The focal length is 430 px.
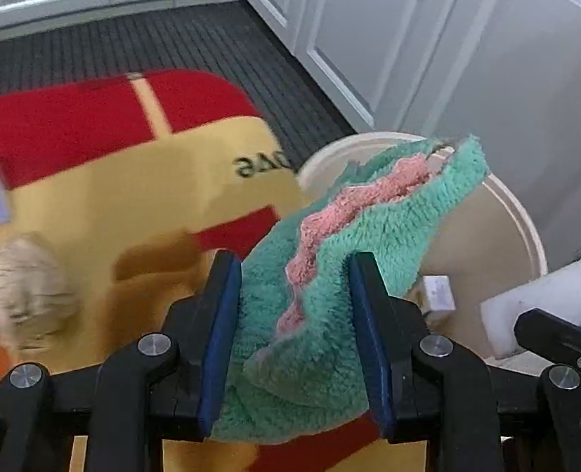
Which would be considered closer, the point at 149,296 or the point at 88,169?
the point at 149,296

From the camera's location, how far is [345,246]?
118 millimetres

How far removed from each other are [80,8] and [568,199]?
4.704 ft

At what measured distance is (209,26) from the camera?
1.29 metres

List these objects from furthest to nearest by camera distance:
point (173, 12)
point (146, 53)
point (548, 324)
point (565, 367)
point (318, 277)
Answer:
point (173, 12) > point (146, 53) > point (548, 324) > point (318, 277) > point (565, 367)

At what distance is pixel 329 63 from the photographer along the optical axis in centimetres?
104.1

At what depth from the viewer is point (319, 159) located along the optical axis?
405 mm

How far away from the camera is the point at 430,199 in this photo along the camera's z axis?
0.389 feet

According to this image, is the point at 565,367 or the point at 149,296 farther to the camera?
the point at 149,296

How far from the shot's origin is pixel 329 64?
3.447ft

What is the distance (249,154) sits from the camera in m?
0.30

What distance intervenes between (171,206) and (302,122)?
0.88 metres

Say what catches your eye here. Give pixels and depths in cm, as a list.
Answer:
- table [131, 209]: 26.1 cm
- beige wad [26, 286]: 18.5 cm

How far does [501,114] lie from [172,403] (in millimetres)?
720

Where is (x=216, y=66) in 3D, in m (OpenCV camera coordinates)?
(-0.218, -0.489, 1.181)

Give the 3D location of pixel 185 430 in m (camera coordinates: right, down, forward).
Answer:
(-0.018, 0.034, 0.069)

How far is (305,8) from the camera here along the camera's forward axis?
1.04 meters

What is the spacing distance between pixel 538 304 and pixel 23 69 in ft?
4.42
